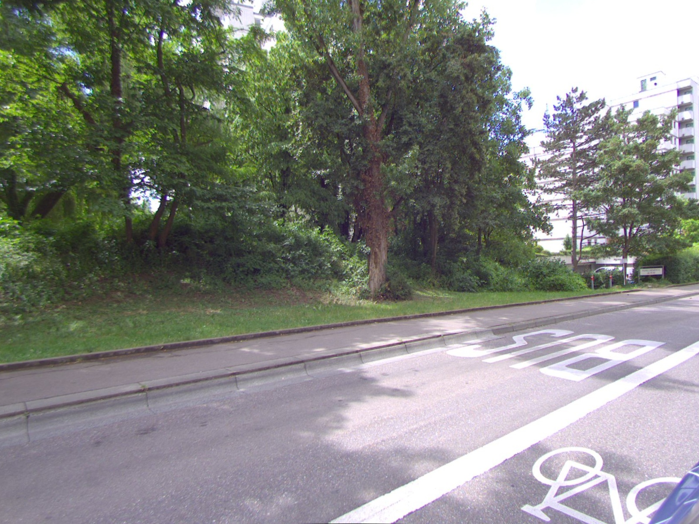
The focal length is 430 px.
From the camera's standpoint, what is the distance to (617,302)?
44.7ft

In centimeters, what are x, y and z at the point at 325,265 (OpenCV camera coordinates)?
(-82, 12, 1471)

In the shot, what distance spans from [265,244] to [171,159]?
17.0 ft

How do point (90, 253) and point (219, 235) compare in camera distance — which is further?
point (219, 235)

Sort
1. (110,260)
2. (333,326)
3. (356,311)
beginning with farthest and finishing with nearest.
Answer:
1. (110,260)
2. (356,311)
3. (333,326)

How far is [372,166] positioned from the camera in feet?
43.8

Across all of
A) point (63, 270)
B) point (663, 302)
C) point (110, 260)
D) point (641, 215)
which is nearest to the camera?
point (63, 270)

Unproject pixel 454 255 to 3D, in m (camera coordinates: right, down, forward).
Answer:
(5.23, -0.33, 21.53)

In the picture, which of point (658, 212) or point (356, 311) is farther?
point (658, 212)

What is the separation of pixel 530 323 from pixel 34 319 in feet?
34.6

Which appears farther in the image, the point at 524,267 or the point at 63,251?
the point at 524,267

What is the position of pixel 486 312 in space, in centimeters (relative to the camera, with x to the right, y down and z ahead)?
(347, 124, 1097)

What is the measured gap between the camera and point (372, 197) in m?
13.1

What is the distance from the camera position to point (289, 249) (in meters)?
15.3

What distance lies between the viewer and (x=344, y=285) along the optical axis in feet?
46.7

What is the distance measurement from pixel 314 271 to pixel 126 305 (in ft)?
19.3

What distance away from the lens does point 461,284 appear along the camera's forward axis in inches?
747

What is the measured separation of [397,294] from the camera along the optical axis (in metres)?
13.2

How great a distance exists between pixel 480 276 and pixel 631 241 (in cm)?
1083

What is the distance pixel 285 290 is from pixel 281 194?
321 inches

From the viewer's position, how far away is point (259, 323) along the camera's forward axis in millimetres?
8482

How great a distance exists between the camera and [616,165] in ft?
72.4

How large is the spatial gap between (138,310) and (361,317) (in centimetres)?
516
